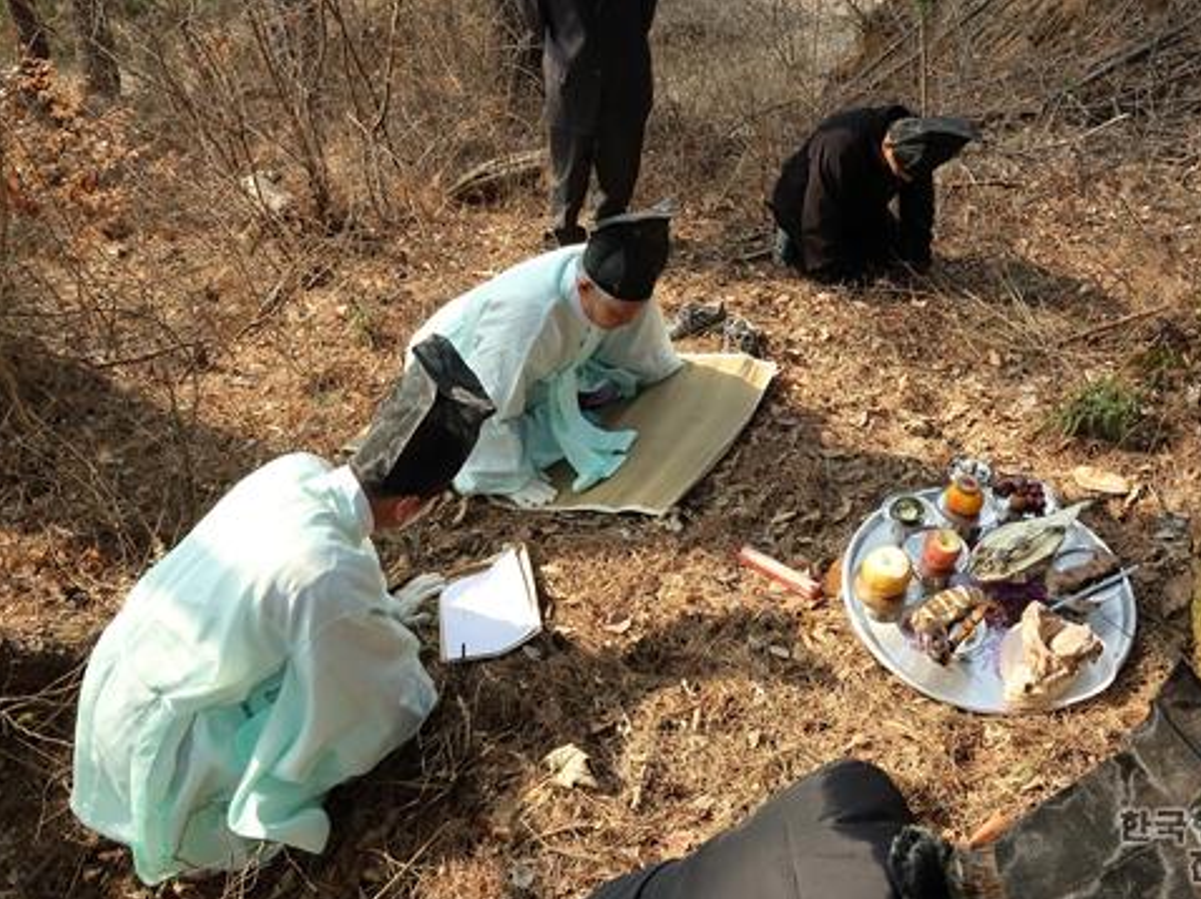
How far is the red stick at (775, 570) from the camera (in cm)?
358.7
